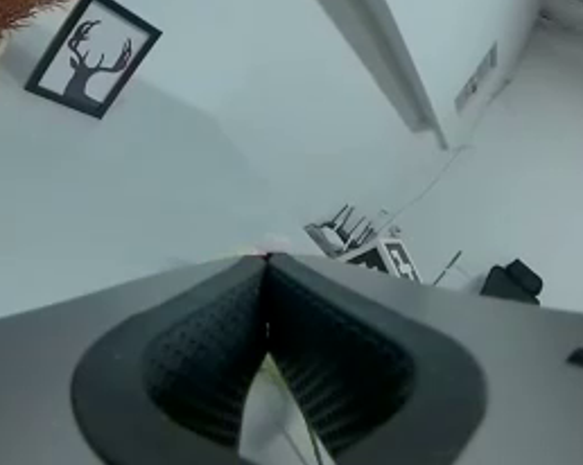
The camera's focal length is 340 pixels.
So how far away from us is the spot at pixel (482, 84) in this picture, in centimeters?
236.8 centimeters
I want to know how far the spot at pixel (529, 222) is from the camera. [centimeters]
263.0 centimeters
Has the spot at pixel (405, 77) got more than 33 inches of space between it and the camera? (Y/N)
Y
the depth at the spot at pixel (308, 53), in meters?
1.172 meters
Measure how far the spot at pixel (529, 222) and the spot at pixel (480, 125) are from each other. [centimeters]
94.3 centimeters
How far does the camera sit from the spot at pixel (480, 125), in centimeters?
280.4 centimeters
